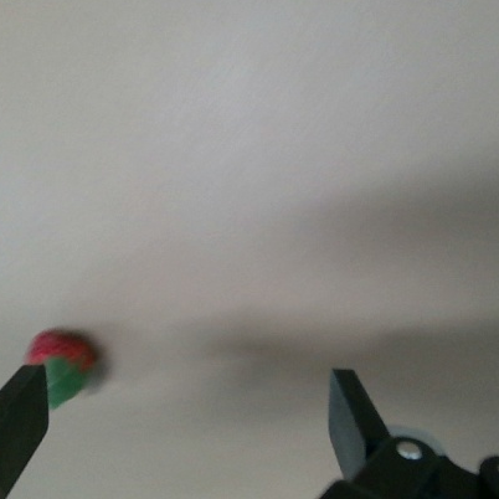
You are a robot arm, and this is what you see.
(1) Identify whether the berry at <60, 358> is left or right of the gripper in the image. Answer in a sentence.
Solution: With the gripper as reference, the berry at <60, 358> sits to the left.
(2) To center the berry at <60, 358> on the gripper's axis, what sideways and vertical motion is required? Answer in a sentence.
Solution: To center the berry at <60, 358> on the tool axis, the gripper moves 6.8 centimetres left and 2.3 centimetres down.
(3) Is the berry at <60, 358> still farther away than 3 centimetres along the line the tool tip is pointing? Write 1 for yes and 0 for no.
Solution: 1
